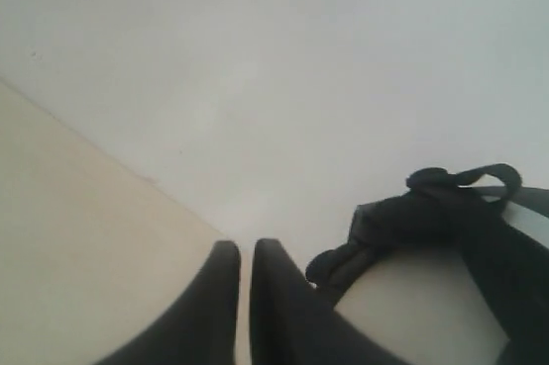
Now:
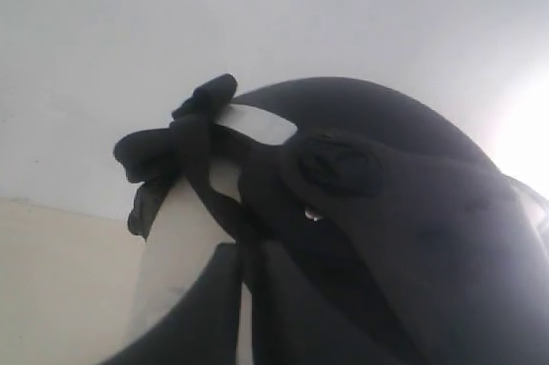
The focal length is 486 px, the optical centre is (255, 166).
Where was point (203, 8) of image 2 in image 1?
[396, 61]
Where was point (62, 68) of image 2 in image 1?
[244, 75]
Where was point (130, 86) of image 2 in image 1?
[293, 110]
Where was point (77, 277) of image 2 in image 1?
[175, 271]
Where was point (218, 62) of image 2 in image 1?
[384, 116]
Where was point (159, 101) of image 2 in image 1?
[312, 133]
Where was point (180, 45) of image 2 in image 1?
[357, 89]
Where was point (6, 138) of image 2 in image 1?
[167, 120]
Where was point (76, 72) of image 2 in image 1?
[254, 82]
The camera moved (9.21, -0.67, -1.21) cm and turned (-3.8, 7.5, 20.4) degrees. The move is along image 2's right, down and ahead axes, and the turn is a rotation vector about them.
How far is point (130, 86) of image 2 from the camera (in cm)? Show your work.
Same point in image 1: (293, 110)
Lens distortion: small
Corrected for the turn = (293, 110) rotated by (3.8, -7.5, -20.4) degrees = (203, 79)
Disparity in x = 203 - 130 = 73 px
Pixels from centre = 203 - 255 = -52 px
Depth = (focal length * move right - pixels from centre * move ahead) / disparity = (486 * 9.21 - (-52) * (-1.21)) / 73 = (4476.06 - 62.92) / 73 = 4413.14 / 73 = 60.5 cm
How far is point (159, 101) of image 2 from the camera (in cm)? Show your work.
Same point in image 1: (312, 133)
Lens distortion: small
Corrected for the turn = (312, 133) rotated by (3.8, -7.5, -20.4) degrees = (229, 95)
Disparity in x = 229 - 159 = 70 px
Pixels from centre = 229 - 255 = -26 px
Depth = (focal length * move right - pixels from centre * move ahead) / disparity = (486 * 9.21 - (-26) * (-1.21)) / 70 = (4476.06 - 31.46) / 70 = 4444.6 / 70 = 63.5 cm
